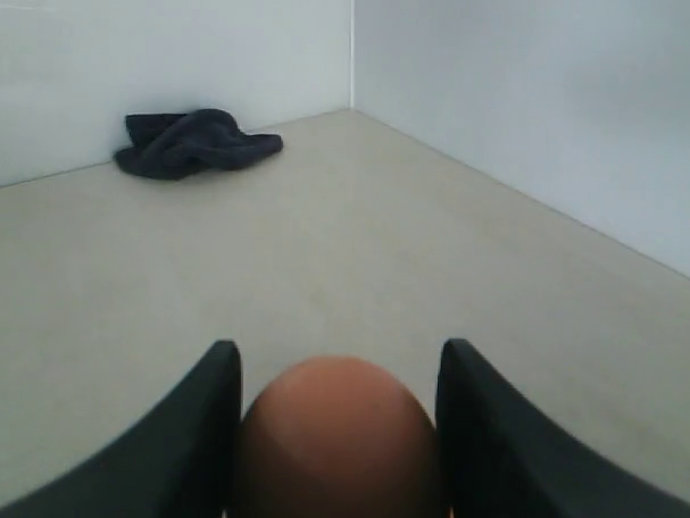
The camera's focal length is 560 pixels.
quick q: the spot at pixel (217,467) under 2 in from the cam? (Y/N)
N.

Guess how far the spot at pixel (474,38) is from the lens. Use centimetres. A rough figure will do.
~63 cm.

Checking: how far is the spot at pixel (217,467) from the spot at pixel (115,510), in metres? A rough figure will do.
~0.04 m.

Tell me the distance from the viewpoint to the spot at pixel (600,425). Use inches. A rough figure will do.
~15 in.

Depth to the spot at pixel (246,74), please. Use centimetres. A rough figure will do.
~77 cm.

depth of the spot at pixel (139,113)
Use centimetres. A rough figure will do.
~72 cm.

